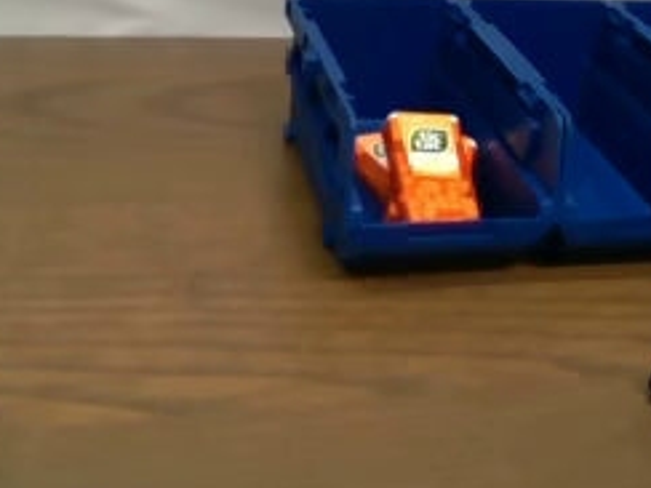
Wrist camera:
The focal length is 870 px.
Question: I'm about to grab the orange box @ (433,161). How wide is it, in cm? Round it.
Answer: 4 cm.

